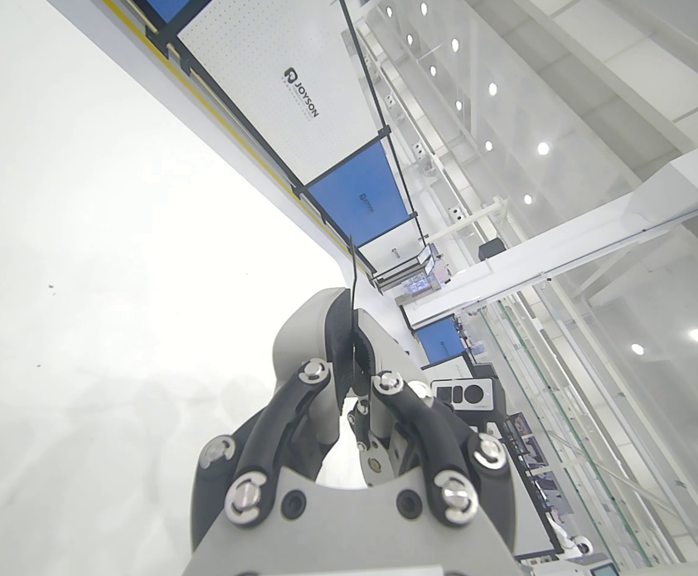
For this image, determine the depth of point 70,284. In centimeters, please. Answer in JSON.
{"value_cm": 16.7}
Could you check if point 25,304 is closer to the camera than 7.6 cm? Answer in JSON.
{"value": false}
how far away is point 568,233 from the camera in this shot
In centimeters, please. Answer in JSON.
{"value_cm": 278.9}
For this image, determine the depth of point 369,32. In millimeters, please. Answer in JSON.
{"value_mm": 4858}
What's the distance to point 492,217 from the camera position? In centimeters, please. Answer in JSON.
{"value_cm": 444.0}
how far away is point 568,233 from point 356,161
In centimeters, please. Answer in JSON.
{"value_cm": 235.0}
